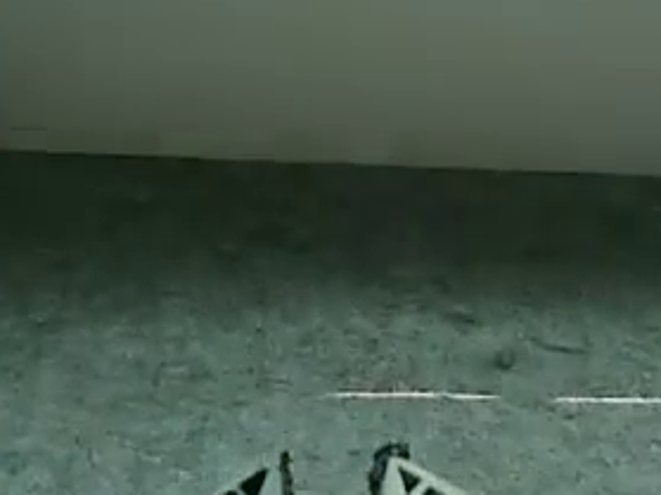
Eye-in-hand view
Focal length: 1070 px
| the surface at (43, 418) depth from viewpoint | 352 mm |
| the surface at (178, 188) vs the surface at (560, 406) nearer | The surface at (560, 406) |
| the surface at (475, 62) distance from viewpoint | 473 mm |
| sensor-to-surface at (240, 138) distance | 490 mm |
